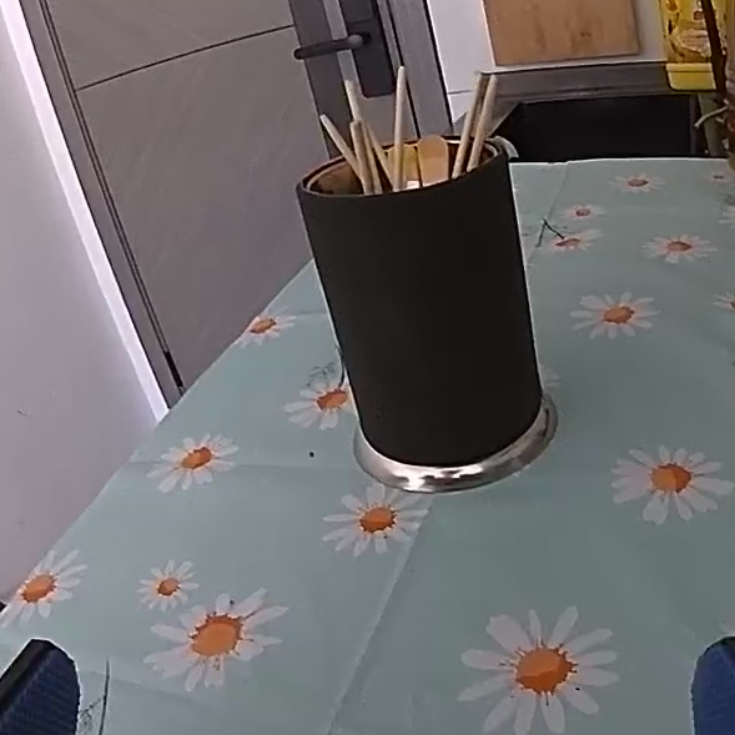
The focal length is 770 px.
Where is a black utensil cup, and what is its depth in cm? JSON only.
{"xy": [421, 271], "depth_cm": 34.9}
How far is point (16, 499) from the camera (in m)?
1.650
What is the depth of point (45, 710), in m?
0.098
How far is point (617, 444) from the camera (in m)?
0.410
